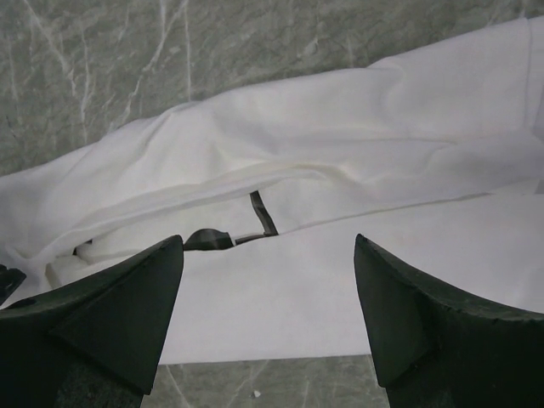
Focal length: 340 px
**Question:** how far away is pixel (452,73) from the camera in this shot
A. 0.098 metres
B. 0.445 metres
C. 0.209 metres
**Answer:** C

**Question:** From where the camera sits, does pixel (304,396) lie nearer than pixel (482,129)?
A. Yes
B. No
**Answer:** B

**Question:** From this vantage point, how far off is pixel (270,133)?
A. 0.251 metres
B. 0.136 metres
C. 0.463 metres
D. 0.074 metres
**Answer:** A

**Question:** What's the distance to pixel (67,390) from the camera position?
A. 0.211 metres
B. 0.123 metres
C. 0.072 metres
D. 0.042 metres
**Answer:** C

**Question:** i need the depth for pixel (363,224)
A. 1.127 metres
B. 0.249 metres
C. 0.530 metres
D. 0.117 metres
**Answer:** B

